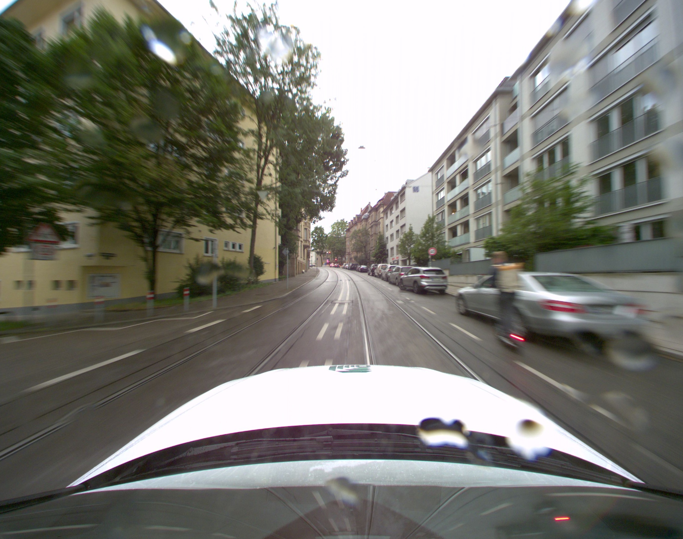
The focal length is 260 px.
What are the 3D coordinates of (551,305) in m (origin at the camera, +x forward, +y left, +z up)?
(4.91, -3.94, -0.71)

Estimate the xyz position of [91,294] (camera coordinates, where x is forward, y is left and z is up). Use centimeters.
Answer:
(1307, 1301, -133)

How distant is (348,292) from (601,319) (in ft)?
38.6

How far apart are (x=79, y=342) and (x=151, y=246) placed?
11.3 meters

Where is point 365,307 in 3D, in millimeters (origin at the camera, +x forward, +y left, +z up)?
(9644, -706, -1485)

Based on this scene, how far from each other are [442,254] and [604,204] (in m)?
15.6

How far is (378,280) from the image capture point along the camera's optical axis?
86.2 feet

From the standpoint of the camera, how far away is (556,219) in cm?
1117

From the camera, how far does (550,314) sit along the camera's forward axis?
15.9 ft

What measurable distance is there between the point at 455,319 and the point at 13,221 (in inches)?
650

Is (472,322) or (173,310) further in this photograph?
(173,310)

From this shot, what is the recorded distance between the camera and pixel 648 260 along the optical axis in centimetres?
696

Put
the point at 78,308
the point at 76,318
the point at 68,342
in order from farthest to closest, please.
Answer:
the point at 78,308, the point at 76,318, the point at 68,342

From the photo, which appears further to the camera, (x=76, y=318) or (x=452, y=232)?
(x=452, y=232)

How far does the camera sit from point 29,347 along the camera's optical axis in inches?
227

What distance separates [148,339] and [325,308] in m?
5.39

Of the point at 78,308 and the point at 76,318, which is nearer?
the point at 76,318

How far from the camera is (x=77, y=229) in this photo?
44.2 feet

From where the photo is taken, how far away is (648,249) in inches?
273

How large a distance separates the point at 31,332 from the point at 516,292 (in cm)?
1365

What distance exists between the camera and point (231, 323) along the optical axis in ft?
24.3

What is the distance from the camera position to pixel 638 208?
10.9 m

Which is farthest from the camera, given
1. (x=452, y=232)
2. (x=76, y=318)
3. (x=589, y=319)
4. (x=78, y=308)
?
(x=452, y=232)
